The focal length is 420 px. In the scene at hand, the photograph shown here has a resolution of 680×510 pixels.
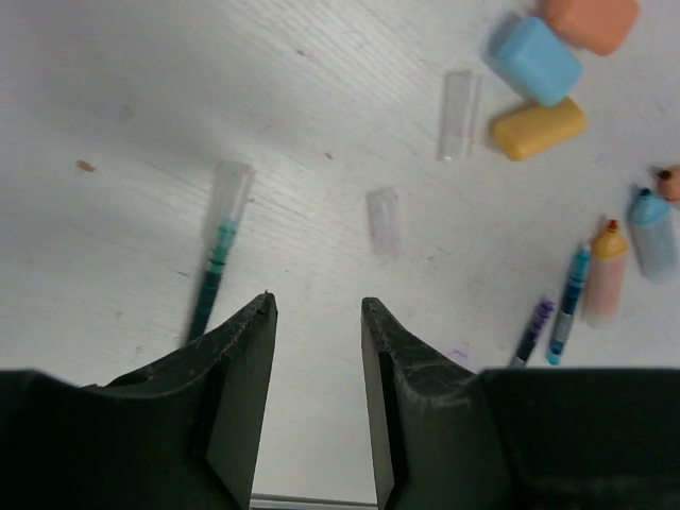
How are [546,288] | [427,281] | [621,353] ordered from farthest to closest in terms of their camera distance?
1. [621,353]
2. [546,288]
3. [427,281]

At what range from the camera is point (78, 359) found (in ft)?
0.73

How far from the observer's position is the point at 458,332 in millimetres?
301

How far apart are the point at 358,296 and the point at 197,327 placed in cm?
9.5

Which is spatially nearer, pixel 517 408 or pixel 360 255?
pixel 517 408

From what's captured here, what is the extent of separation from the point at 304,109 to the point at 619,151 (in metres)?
0.20

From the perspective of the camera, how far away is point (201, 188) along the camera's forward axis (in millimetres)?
192

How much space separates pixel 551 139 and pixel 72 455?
227 millimetres

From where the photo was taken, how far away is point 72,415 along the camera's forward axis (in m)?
0.04

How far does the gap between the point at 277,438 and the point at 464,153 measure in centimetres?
23.6

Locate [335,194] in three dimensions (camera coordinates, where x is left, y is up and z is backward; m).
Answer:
(-0.002, 0.033, -0.213)

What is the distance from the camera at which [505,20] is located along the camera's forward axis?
0.620 feet

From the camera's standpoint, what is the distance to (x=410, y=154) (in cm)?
21.2

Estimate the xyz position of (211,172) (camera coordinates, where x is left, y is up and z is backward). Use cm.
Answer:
(5.5, 3.9, -19.0)

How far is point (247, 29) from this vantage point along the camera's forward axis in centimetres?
16.3

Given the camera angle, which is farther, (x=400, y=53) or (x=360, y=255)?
(x=360, y=255)

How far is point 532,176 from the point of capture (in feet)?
0.80
